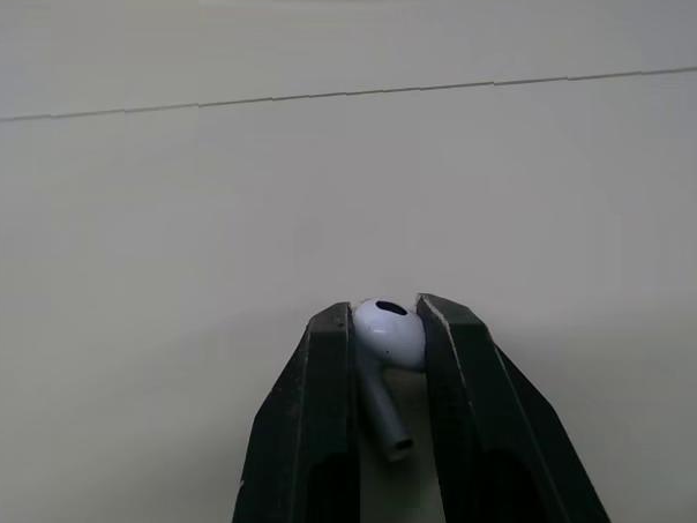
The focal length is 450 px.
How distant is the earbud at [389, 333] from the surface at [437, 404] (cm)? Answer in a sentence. A straight line from the surface at [437, 404] to the earbud at [389, 333] would be 1.7 centimetres long.
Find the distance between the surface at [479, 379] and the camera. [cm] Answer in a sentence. The surface at [479, 379] lies at roughly 6.7 centimetres from the camera.
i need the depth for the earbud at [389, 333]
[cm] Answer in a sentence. The estimated depth of the earbud at [389, 333] from the camera is 8.8 centimetres.
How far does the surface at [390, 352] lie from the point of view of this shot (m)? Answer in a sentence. Measured from the camera, the surface at [390, 352] is 0.088 metres away.
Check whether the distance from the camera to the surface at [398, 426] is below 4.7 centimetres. No
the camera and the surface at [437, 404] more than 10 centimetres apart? No
